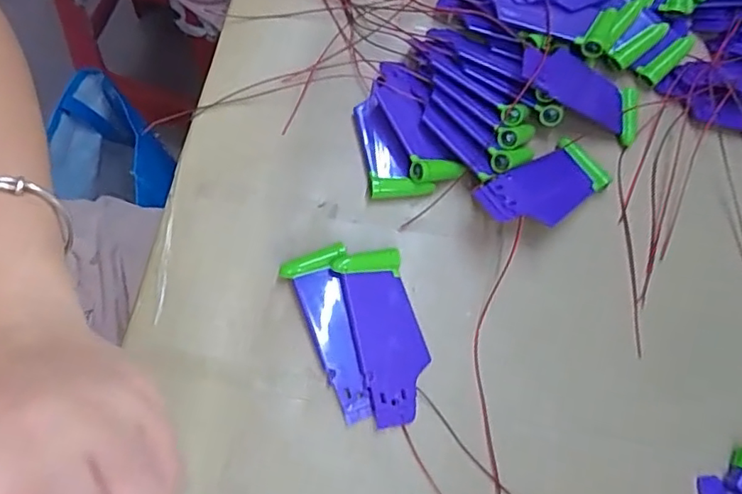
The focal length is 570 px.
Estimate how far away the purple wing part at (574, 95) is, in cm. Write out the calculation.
Opposite edges: (524, 50), (637, 124)
Real span ≈ 8.1 cm
Apparent span = sqrt((637 - 524)^2 + (124 - 50)^2) = 135 px
Distance = focal length * real span / apparent span = 570 * 8.1 / 135 = 34.2 cm
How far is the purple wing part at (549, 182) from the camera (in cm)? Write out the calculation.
Opposite edges: (493, 219), (595, 161)
Real span ≈ 6.6 cm
Apparent span = sqrt((595 - 493)^2 + (219 - 161)^2) = 117 px
Distance = focal length * real span / apparent span = 570 * 6.6 / 117 = 32.2 cm
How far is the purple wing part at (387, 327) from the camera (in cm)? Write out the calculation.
Opposite edges: (361, 252), (410, 423)
Real span ≈ 9.2 cm
Apparent span = sqrt((410 - 361)^2 + (423 - 252)^2) = 178 px
Distance = focal length * real span / apparent span = 570 * 9.2 / 178 = 29.5 cm
